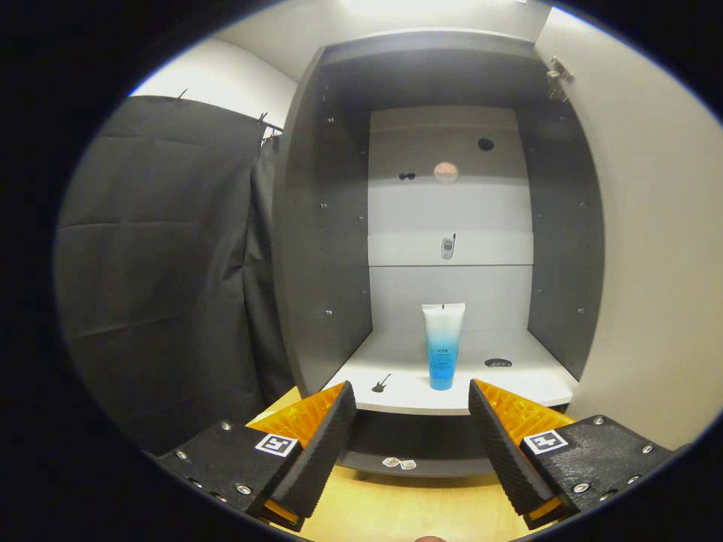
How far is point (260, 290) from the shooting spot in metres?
0.898

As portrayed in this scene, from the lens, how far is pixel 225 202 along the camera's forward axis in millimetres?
855

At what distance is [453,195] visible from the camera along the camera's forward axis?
0.452 metres

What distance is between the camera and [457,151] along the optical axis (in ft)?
1.466

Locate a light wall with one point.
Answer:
[221, 76]

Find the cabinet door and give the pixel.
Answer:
[672, 248]

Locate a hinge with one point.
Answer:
(558, 73)

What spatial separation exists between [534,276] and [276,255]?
445mm

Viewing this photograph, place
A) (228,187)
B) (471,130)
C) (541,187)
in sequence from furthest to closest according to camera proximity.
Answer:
(228,187)
(471,130)
(541,187)

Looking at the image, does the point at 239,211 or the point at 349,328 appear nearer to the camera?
the point at 349,328

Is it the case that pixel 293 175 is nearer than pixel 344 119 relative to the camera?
Yes

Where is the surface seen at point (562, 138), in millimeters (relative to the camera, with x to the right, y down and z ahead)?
(269, -230, 214)

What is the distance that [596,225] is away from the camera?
17.8 cm

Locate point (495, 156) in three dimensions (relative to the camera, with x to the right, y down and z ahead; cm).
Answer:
(27.0, -28.9, 41.9)

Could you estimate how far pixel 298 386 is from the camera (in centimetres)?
26.6

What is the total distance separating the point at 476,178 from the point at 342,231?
303mm

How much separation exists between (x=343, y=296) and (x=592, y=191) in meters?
0.387

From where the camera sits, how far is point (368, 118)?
1.589 feet

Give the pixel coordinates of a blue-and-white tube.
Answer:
[443,345]

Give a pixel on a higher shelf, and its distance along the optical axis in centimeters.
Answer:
[409,256], 48.0 centimeters

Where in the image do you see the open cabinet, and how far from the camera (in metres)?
[326,226], 0.340 metres

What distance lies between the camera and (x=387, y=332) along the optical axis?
49.7 centimetres

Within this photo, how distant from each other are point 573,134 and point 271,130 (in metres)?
1.277
